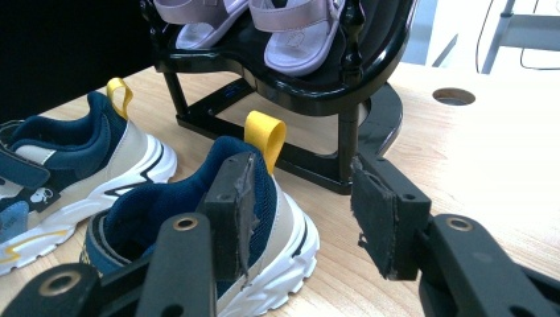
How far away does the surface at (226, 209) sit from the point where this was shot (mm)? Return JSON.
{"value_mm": 71}
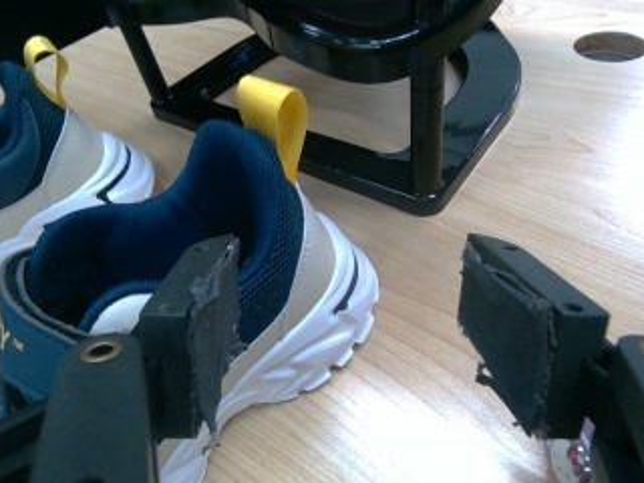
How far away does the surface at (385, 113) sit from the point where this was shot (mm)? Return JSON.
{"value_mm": 324}
